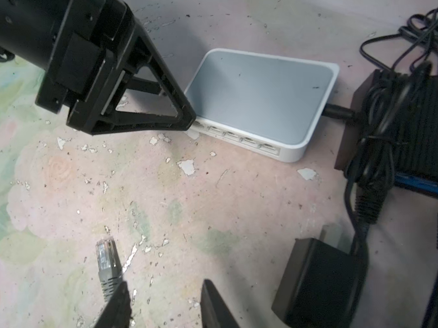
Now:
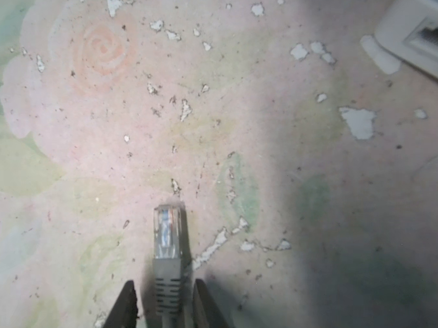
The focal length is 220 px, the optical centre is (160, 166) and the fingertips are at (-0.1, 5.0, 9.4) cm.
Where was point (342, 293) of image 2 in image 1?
[197, 257]
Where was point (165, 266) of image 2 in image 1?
[104, 273]
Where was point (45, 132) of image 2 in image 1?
[35, 223]
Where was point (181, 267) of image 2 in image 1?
[114, 271]
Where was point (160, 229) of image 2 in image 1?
[99, 255]
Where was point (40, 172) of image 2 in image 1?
[34, 246]
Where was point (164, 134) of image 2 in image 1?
[97, 203]
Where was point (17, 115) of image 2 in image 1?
[18, 218]
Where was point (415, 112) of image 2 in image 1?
[210, 154]
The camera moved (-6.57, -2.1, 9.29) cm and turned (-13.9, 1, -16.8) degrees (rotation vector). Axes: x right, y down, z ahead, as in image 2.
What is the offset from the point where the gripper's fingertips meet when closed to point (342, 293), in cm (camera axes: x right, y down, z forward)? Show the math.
Same point in image 1: (197, 257)
Lens distortion: small
With the camera's turn undone = (197, 257) rotated by (13.9, -1, 16.8) degrees = (172, 205)
Shift in x = 172 - 342 = -170 px
Pixels from centre = 172 - 160 = 12 px
Depth = (focal length * move right - pixels from centre * move ahead) / shift = (220 * (-6.57) - 12 * 9.29) / (-170) = (-1445.4 - 111.48) / (-170) = -1556.88 / (-170) = 9.2 cm
Right of the camera: about 7.6 cm
Down from the camera: about 5.0 cm
Offset = (right, down, depth) - fingertips = (7.6, 5.0, 9.2) - (-0.1, 5.0, 9.4) = (7.7, 0.0, -0.2) cm
Is that point where the fingertips would close? no
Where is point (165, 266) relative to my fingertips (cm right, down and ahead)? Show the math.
Same point in image 1: (104, 273)
Lens distortion: small
With the camera's turn undone = (104, 273) rotated by (13.9, -1, 16.8) degrees = (85, 195)
Shift in x = 85 - 165 = -80 px
Pixels from centre = 85 - 160 = -75 px
Depth = (focal length * move right - pixels from centre * move ahead) / shift = (220 * (-6.57) - (-75) * 9.29) / (-80) = (-1445.4 - (-696.75)) / (-80) = -748.65 / (-80) = 9.4 cm
Right of the camera: about 0.2 cm
Down from the camera: about 4.0 cm
Offset = (right, down, depth) - fingertips = (0.2, 4.0, 9.4) - (-0.1, 5.0, 9.4) = (0.3, -1.0, 0.0) cm
Is that point where the fingertips would close? yes
